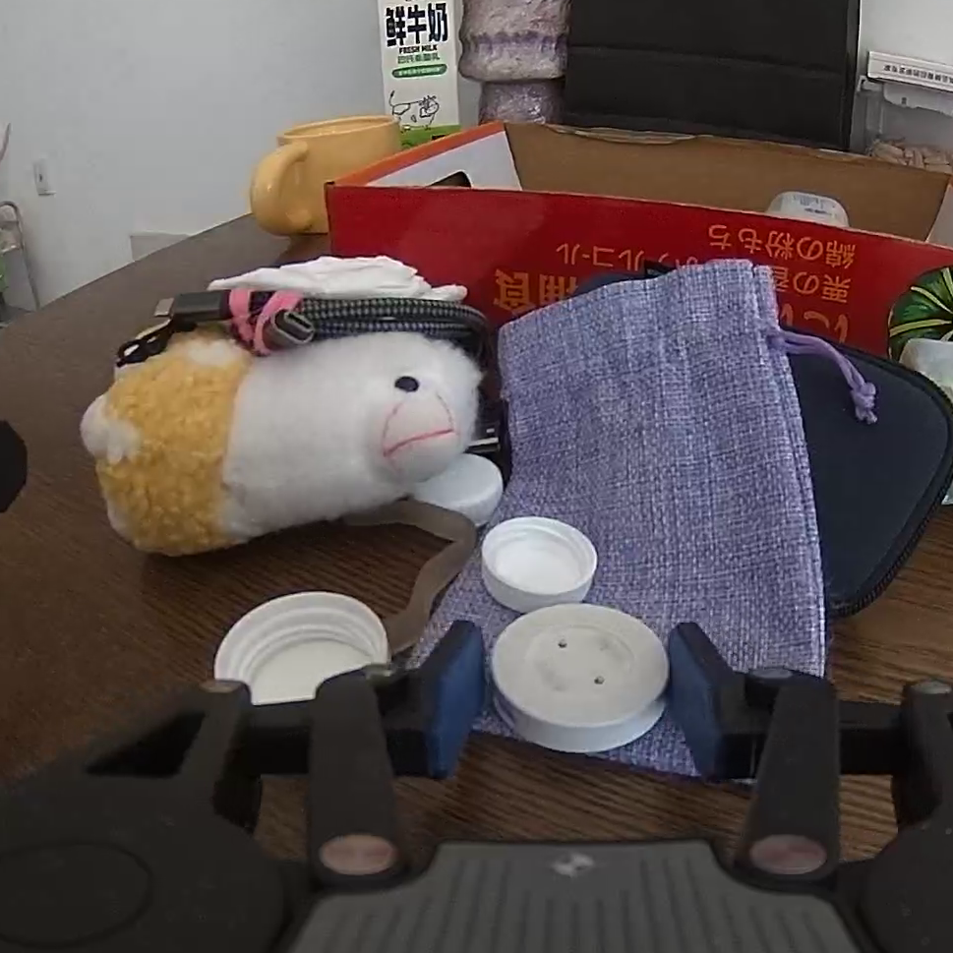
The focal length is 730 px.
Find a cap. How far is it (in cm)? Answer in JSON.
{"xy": [539, 563], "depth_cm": 19.0}
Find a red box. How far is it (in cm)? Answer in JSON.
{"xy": [674, 228], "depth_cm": 28.2}
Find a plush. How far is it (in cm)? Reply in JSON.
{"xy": [280, 437], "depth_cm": 18.7}
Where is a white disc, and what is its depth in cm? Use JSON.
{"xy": [579, 675], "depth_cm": 12.9}
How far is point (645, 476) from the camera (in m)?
0.199
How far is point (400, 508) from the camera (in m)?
0.218
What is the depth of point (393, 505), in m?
0.218
